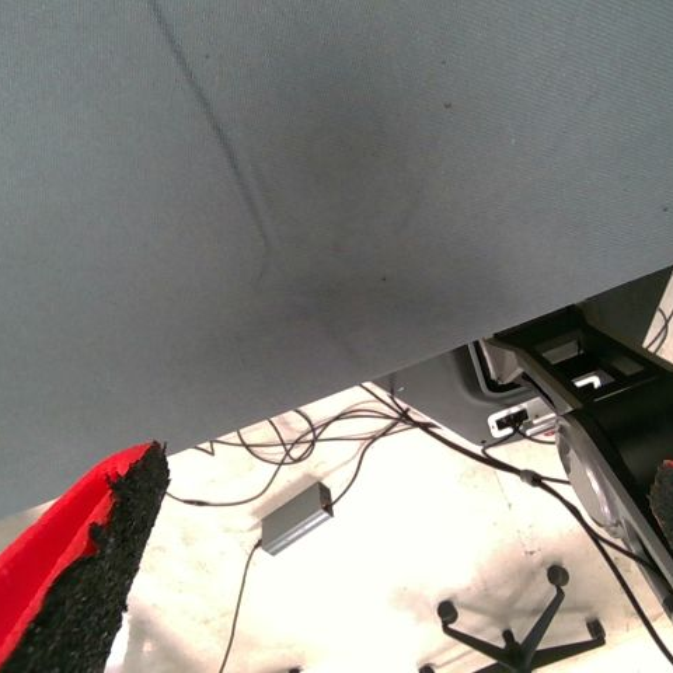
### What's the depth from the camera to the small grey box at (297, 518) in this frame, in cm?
Around 143.6 cm

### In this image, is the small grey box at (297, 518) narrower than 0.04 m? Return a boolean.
False

